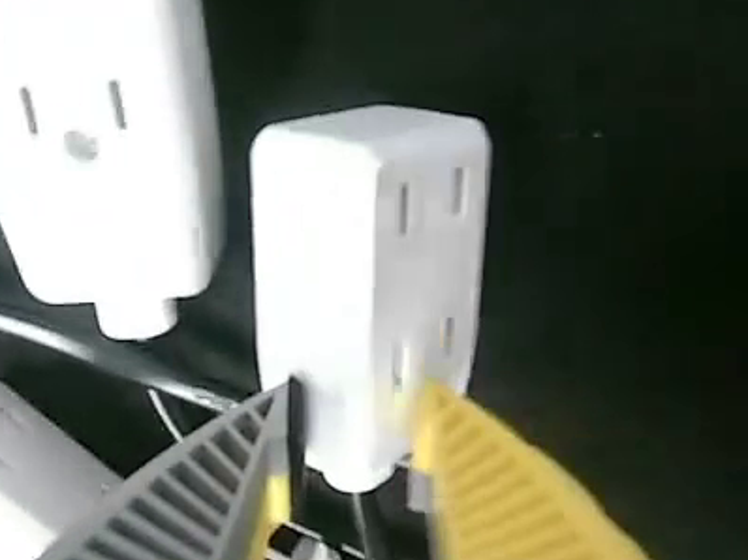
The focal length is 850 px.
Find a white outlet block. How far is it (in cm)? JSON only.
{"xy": [369, 260], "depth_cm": 10.0}
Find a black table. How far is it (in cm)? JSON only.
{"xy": [741, 119], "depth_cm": 11.8}
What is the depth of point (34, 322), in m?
0.134
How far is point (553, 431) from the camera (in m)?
0.136
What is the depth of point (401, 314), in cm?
10.8
